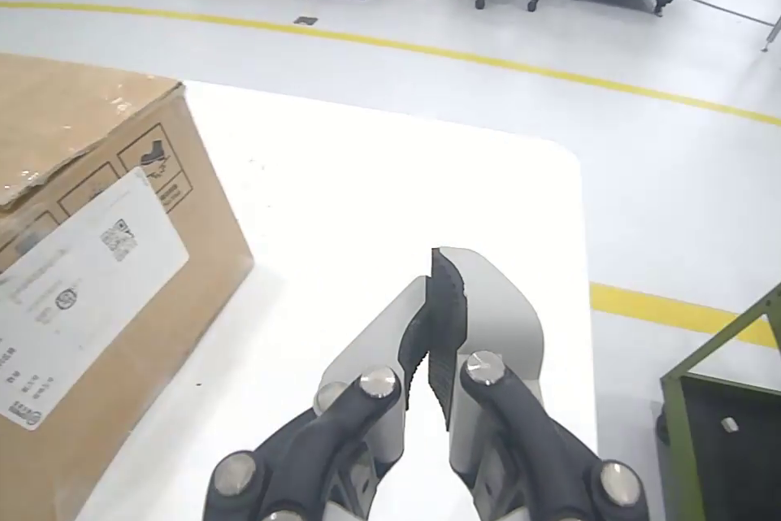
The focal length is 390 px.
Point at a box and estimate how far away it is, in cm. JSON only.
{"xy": [87, 240], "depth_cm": 19.6}
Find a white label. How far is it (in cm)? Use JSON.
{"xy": [25, 339], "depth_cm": 17.5}
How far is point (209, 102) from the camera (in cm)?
50.5
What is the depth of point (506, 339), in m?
0.101
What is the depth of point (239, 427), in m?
0.270
